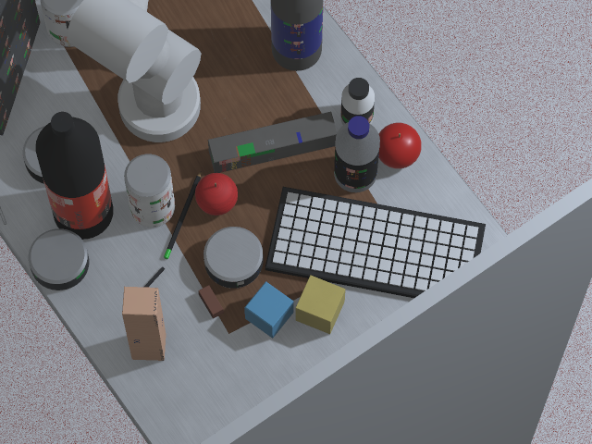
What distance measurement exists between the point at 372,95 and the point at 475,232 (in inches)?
9.81

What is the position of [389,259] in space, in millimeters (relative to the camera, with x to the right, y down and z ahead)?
(135, 54, 3073)

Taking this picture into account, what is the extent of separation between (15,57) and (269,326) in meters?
0.553

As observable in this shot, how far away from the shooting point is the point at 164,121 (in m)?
3.132

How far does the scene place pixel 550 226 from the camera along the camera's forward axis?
256.7 centimetres

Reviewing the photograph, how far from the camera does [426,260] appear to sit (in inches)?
120.84

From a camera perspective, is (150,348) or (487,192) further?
(487,192)

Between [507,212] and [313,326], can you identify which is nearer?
[313,326]

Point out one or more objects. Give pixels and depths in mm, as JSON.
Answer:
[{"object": "keyboard", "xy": [368, 243], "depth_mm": 3082}, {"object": "can", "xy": [233, 257], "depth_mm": 3051}]

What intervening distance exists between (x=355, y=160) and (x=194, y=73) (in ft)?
0.872

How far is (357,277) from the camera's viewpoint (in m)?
3.061

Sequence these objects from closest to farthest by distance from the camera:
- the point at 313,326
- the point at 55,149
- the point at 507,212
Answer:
1. the point at 55,149
2. the point at 313,326
3. the point at 507,212

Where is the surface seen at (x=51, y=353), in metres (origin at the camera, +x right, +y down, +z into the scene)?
(-0.459, 0.247, 3.997)

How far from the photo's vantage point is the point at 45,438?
12.909ft

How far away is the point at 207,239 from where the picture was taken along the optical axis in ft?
10.170

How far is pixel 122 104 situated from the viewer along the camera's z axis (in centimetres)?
314.2

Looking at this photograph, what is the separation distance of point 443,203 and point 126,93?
0.495m

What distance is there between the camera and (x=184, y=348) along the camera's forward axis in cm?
303.7
